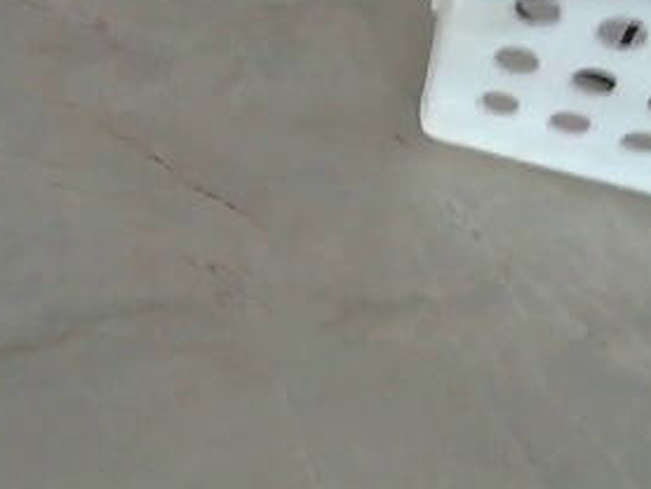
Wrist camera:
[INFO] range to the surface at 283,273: 190 millimetres
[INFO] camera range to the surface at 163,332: 183 millimetres
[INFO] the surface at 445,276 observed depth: 192 millimetres
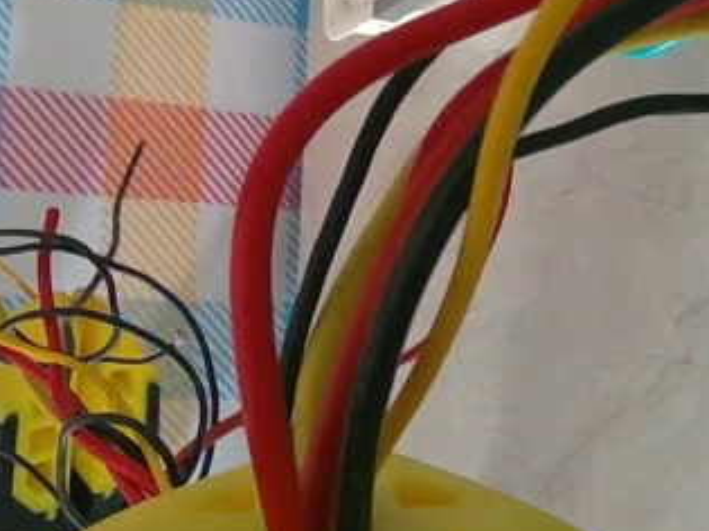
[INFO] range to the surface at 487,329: 529 millimetres
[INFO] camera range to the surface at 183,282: 785 millimetres
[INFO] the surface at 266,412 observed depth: 69 millimetres
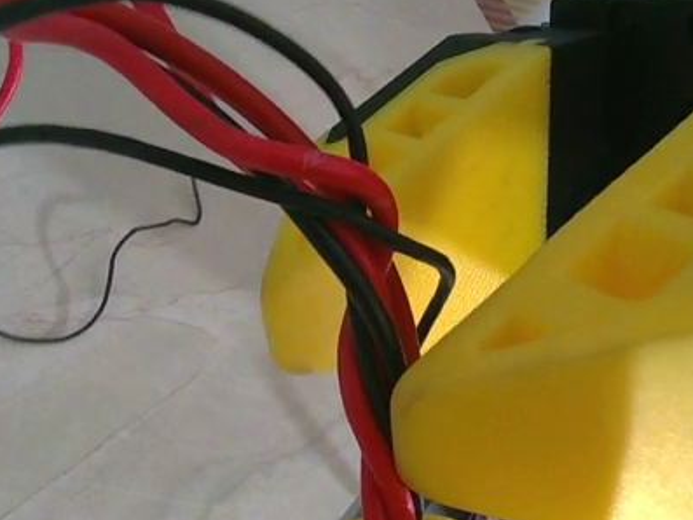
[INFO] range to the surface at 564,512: 68 millimetres
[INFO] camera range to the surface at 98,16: 68 millimetres
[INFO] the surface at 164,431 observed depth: 268 millimetres
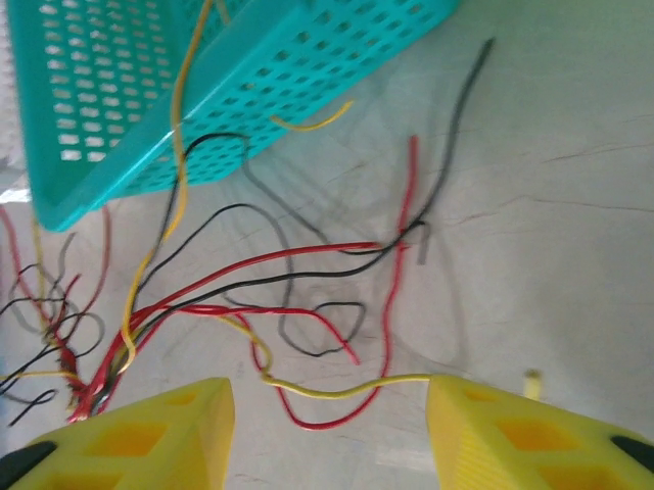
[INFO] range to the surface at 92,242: 406 millimetres
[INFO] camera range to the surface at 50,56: 245 millimetres
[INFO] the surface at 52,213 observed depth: 204 millimetres
